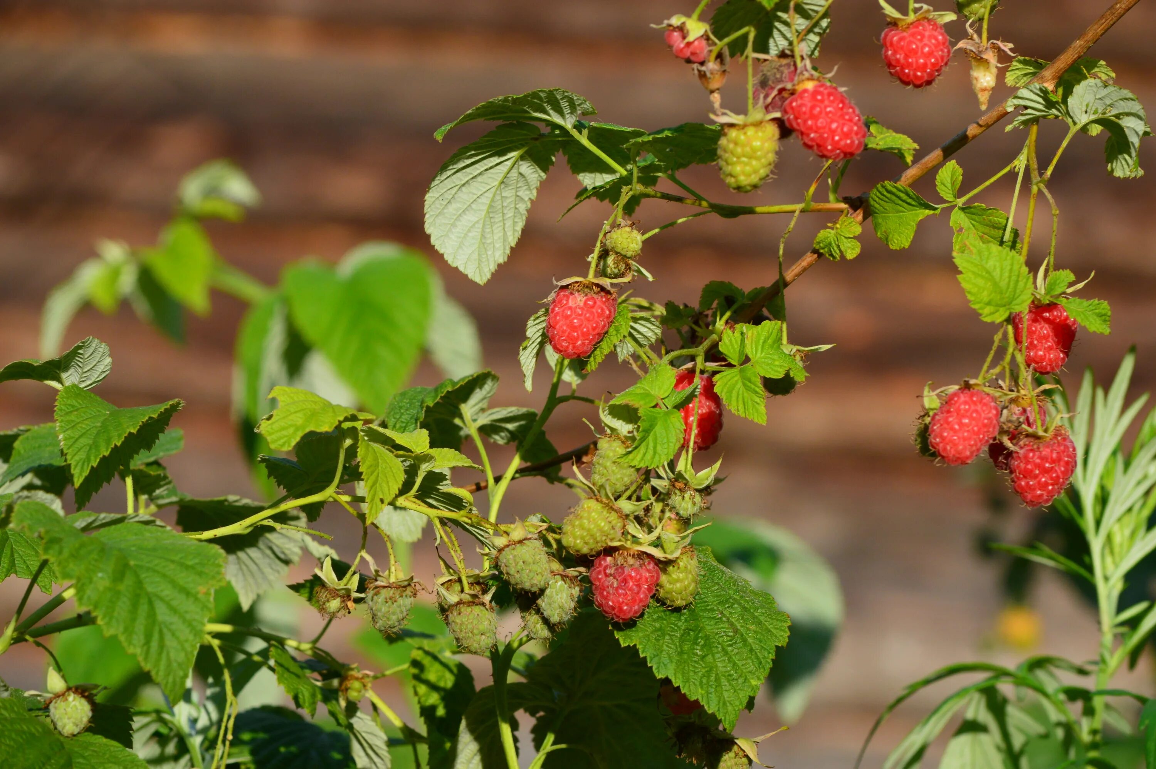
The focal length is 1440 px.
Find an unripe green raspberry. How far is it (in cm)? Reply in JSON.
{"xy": [747, 154], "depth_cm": 34.0}
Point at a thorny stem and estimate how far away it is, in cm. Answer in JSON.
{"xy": [528, 440], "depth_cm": 41.0}
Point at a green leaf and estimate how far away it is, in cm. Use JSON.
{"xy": [135, 585], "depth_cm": 33.1}
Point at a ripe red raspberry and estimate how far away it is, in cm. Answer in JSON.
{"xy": [825, 120], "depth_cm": 33.8}
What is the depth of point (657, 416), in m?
0.361
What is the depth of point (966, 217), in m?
0.387
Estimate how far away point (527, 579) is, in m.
0.357
